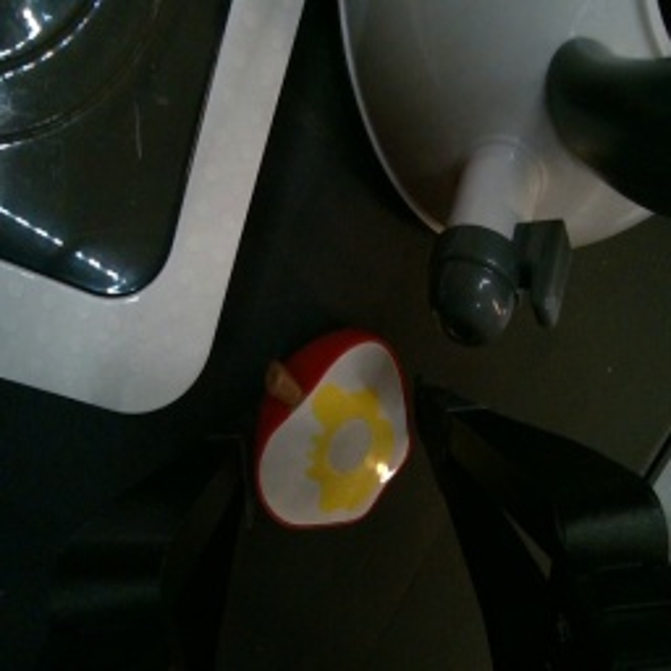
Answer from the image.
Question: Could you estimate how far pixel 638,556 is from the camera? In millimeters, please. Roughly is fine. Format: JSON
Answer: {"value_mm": 71}

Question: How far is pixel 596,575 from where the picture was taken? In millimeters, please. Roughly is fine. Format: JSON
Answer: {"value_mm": 70}

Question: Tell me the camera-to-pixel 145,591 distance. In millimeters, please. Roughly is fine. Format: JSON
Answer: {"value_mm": 69}

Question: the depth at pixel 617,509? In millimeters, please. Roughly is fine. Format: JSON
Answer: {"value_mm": 71}

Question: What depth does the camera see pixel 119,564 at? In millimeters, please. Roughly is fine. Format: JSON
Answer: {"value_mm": 70}

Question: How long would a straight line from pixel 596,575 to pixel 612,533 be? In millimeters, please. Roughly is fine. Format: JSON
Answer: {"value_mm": 6}

